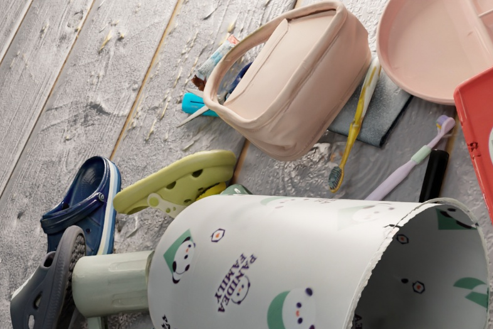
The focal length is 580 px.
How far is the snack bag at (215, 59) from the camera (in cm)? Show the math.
Edges: (233, 35), (195, 86)
Real size parallel to the image plane ≈ 10.0 cm
Size in pixels = √((233 − 195)² + (86 − 35)²) = 64 px
Depth = focal length × real size ÷ size in pixels = 580 × 10.0 ÷ 64 = 90.6 cm
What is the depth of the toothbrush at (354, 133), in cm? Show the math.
Edges: (378, 58), (330, 191)
Real size parallel to the image plane ≈ 16.8 cm
Size in pixels = √((378 − 330)² + (191 − 58)²) = 141 px
Depth = focal length × real size ÷ size in pixels = 580 × 16.8 ÷ 141 = 69.1 cm
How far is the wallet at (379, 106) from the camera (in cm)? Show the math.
Edges: (383, 71), (339, 134)
Real size parallel to the image plane ≈ 9.5 cm
Size in pixels = √((383 − 339)² + (134 − 71)²) = 77 px
Depth = focal length × real size ÷ size in pixels = 580 × 9.5 ÷ 77 = 71.6 cm
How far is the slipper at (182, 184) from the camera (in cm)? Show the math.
Edges: (119, 213), (234, 153)
Real size parallel to the image plane ≈ 18.1 cm
Size in pixels = √((234 − 119)² + (213 − 153)²) = 130 px
Depth = focal length × real size ÷ size in pixels = 580 × 18.1 ÷ 130 = 80.8 cm
